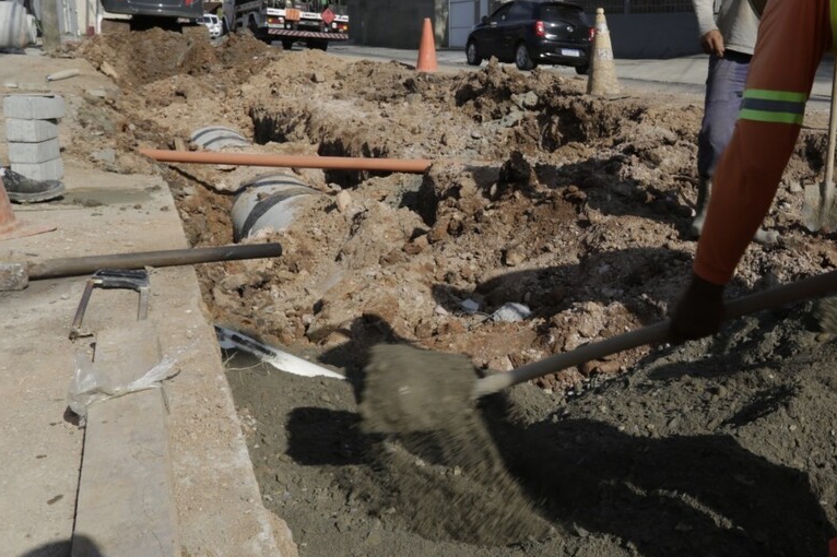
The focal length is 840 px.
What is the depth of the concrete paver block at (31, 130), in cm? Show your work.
Edge pixels: (5, 129), (58, 132)
Actual size ≈ 34.3 cm
Apparent size = sqrt((58 - 5)^2 + (132 - 129)^2) = 53 px
Depth = focal length * actual size / apparent size = 840 * 34.3 / 53 = 543.6 cm
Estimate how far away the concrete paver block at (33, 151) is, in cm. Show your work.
Edge pixels: (7, 154), (60, 150)
Actual size ≈ 33.9 cm
Apparent size = sqrt((60 - 7)^2 + (154 - 150)^2) = 53 px
Depth = focal length * actual size / apparent size = 840 * 33.9 / 53 = 537.3 cm
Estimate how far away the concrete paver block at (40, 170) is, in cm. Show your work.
Edge pixels: (11, 170), (63, 166)
Actual size ≈ 34.8 cm
Apparent size = sqrt((63 - 11)^2 + (170 - 166)^2) = 52 px
Depth = focal length * actual size / apparent size = 840 * 34.8 / 52 = 562.2 cm
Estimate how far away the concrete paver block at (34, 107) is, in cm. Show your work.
Edge pixels: (2, 106), (65, 106)
Actual size ≈ 40.5 cm
Apparent size = 65 - 2 = 63 px
Depth = focal length * actual size / apparent size = 840 * 40.5 / 63 = 540.0 cm
